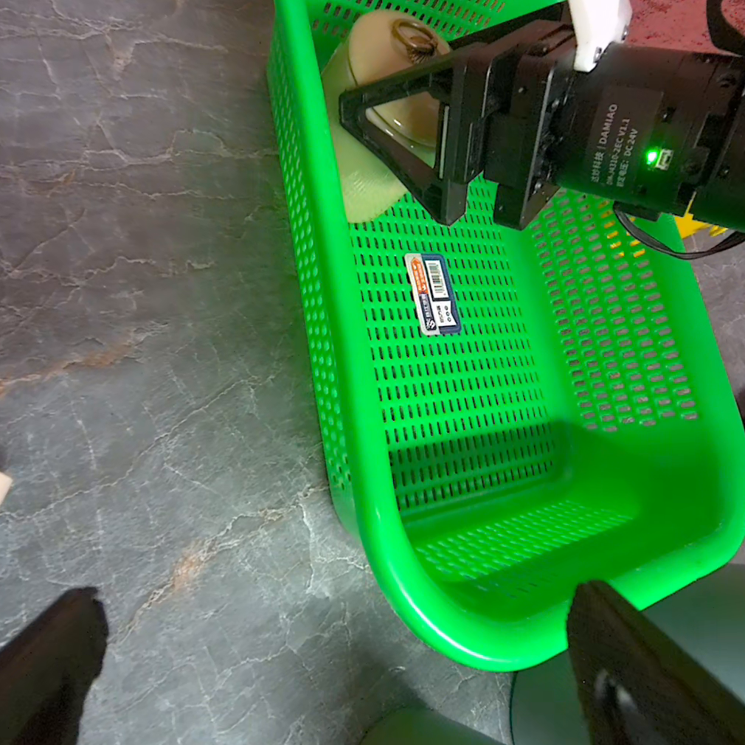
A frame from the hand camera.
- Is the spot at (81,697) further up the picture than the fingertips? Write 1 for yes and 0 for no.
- 0
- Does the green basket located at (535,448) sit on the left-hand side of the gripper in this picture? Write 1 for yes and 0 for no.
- 0
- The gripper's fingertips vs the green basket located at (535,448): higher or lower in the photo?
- lower
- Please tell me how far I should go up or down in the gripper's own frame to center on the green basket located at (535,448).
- down 13.9 cm
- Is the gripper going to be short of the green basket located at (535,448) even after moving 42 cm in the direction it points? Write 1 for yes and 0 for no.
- 0
